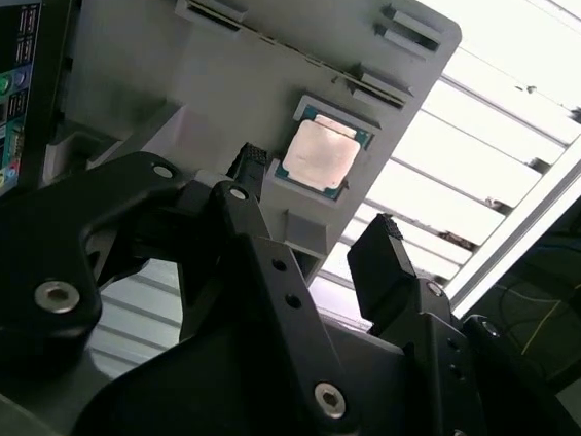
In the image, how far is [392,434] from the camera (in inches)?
2.79

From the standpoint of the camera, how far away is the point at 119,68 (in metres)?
0.261

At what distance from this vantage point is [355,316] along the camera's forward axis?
1.230ft

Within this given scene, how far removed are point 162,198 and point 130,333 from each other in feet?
1.128

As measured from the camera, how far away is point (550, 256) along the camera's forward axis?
1.265m

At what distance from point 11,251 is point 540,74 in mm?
302

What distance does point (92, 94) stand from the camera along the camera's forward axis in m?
0.270

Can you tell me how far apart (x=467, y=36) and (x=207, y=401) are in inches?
10.43

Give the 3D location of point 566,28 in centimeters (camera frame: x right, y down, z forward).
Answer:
(16.9, -11.6, 24.8)

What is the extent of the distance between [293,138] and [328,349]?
20.8 cm

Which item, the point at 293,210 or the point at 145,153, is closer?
the point at 145,153

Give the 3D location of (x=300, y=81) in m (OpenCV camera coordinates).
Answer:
(0.007, -0.087, 0.262)

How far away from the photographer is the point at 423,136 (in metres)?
0.284

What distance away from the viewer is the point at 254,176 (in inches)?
5.20

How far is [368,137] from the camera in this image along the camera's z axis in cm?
26.8

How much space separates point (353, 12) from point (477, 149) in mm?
130

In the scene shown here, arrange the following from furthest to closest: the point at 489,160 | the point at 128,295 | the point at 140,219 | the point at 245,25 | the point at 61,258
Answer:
the point at 128,295 → the point at 489,160 → the point at 245,25 → the point at 140,219 → the point at 61,258

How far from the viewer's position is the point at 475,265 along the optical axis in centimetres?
34.0

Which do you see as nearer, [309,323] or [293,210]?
[309,323]

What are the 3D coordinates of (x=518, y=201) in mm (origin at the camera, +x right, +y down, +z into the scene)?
(173, -13, 308)

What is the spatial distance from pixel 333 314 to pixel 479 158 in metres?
0.181

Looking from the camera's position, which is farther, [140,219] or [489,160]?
[489,160]

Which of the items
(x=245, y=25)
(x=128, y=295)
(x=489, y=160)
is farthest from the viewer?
(x=128, y=295)
